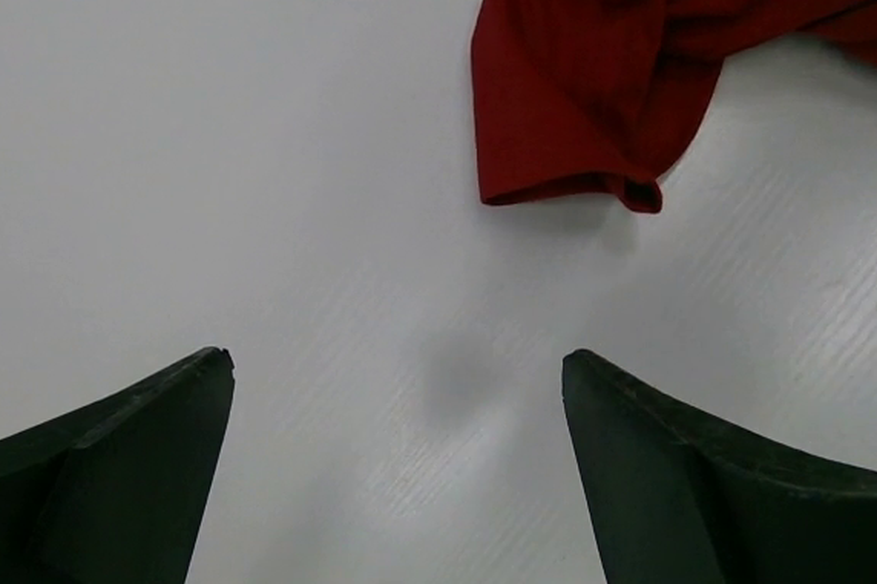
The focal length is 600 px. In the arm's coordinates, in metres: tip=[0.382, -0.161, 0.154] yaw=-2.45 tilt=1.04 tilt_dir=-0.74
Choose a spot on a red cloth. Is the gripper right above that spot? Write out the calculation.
Red cloth: at (610, 22)
Going straight down, the gripper lands at: (478, 364)
Gap right in the image ≈ 0.064 m
Gap up in the image ≈ 0.140 m
Image right, in the arm's axes = (cos(yaw), sin(yaw)) = (cos(-2.45), sin(-2.45)) = (-0.770, -0.638)
Image up, in the arm's axes = (-sin(yaw), cos(yaw)) = (0.638, -0.770)
Move = gap right × image right + gap up × image up = 0.064 × (-0.770, -0.638) + 0.140 × (0.638, -0.770) = (0.040, -0.149) m
Target = tip + move = (0.382, -0.161) + (0.040, -0.149) = (0.422, -0.310) m
Distance to move = √(0.040² + (-0.149)²) = 0.154 m
Lined up (within 0.02 m)? 0.154 ≥ 0.02, so no
